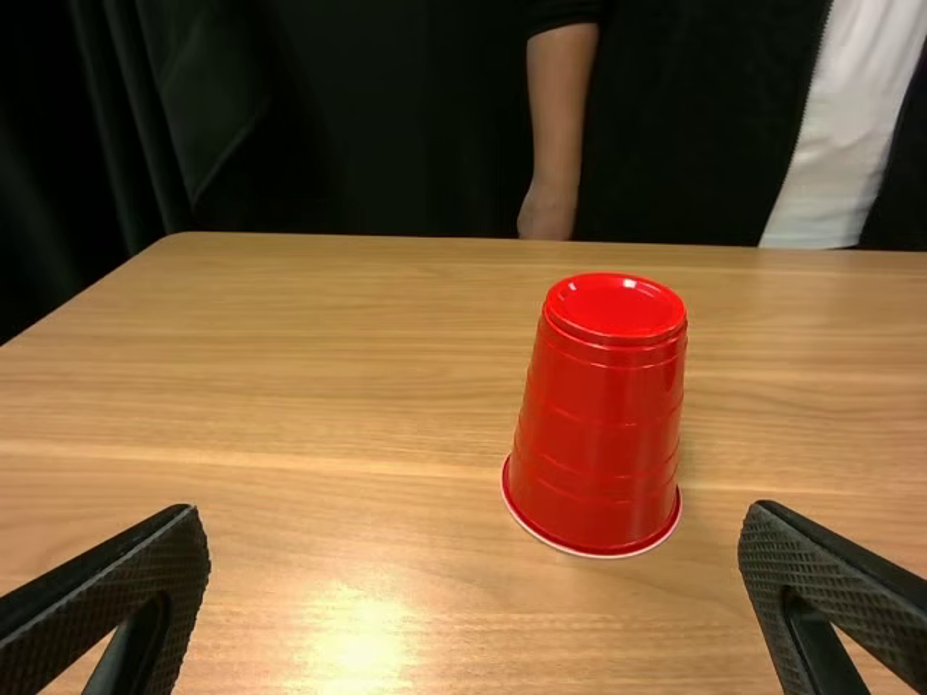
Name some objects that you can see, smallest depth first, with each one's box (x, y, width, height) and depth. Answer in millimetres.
1. red plastic cup: [503, 274, 184, 283], 253 mm
2. black curtain: [0, 0, 530, 340], 632 mm

